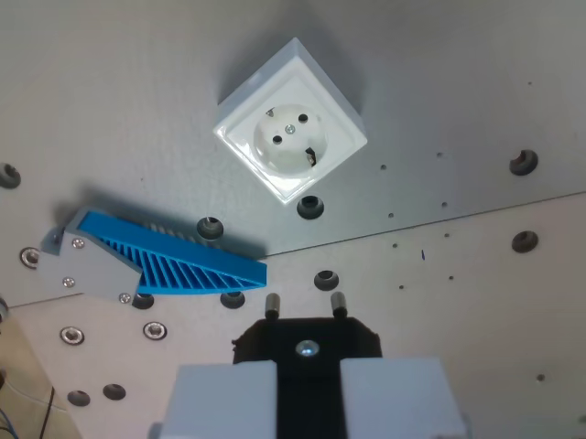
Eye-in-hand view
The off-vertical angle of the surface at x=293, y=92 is 88 deg.
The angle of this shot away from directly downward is 27 deg.
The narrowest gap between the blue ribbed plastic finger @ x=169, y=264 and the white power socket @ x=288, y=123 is 2.6 inches.
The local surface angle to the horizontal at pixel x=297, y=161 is 65 deg.
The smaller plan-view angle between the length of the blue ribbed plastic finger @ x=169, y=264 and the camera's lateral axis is 22 deg.
